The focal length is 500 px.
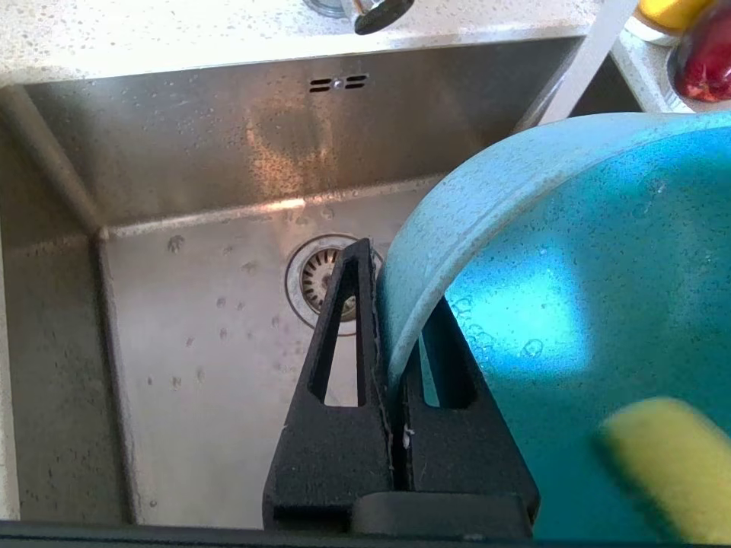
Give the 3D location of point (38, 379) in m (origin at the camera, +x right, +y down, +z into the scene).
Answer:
(-0.197, 0.064, 0.282)

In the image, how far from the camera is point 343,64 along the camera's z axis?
0.40 meters

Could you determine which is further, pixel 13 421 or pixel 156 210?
pixel 156 210

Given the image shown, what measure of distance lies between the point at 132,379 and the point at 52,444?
17.9 centimetres

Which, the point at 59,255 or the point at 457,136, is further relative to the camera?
the point at 457,136

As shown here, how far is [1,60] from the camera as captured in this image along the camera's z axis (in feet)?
1.02

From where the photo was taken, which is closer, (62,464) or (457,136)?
(62,464)

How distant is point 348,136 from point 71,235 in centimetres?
26.8

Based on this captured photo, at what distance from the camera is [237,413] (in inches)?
18.35

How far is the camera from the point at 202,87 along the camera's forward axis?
1.216 feet

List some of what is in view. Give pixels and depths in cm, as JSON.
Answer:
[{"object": "sink", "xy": [182, 190], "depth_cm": 47.7}]

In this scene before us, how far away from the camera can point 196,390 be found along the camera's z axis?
467 millimetres

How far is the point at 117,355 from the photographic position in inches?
18.05

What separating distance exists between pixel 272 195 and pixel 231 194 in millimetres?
46

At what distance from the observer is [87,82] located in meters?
0.33

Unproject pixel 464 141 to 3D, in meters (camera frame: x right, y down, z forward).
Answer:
(0.107, -0.145, 0.555)

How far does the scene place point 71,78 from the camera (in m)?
0.32

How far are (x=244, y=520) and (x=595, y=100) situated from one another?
1.625 ft
